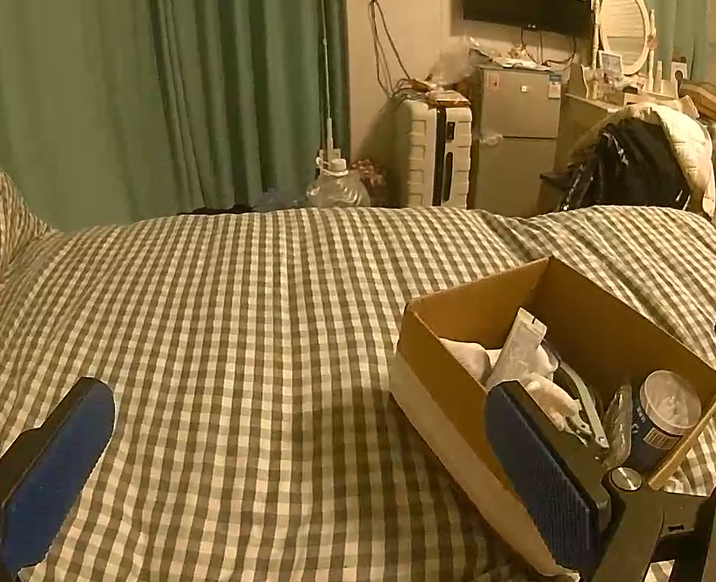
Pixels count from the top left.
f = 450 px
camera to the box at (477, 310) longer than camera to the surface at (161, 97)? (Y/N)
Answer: N
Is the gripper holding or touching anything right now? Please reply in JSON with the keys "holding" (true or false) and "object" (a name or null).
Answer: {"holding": false, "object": null}
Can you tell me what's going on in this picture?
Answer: An open gripper with blue pads hovers over a bed with checked bedding, where an open cardboard box holds assorted small items, with a suitcase, a small fridge and curtains in the background.
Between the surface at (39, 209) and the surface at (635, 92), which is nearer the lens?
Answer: surface at (39, 209)
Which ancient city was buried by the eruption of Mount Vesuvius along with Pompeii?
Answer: Herculaneum
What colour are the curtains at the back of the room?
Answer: Green
